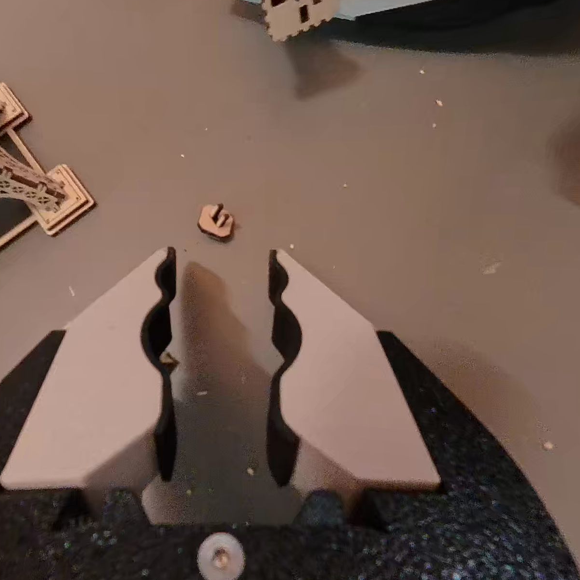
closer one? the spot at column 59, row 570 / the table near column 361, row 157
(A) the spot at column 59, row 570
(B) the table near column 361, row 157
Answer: A
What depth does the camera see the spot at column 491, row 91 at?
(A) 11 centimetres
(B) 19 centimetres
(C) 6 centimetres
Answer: B
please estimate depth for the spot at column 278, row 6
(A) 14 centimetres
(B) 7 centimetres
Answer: A
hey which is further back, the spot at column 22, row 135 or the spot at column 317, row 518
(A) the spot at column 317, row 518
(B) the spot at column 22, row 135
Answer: B
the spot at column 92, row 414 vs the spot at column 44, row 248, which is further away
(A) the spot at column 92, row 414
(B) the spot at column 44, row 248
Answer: B
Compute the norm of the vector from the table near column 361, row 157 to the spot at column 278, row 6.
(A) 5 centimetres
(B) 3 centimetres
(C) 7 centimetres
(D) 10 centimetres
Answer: C
